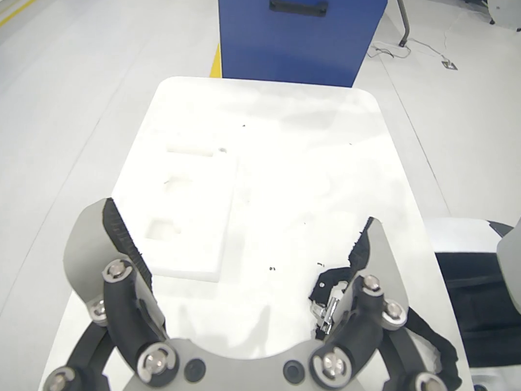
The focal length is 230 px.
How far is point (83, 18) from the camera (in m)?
2.17
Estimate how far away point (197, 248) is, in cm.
35.1
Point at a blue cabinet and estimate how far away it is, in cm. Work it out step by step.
Position in the image: (298, 18)
Edge pixels: (219, 15), (381, 17)
Apparent size = sqrt((381 - 219)**2 + (17 - 15)**2) = 162 px
True size ~ 40.5 cm
Distance from the camera = focal length * true size / apparent size = 230 * 40.5 / 162 = 57.5 cm
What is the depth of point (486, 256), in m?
0.67
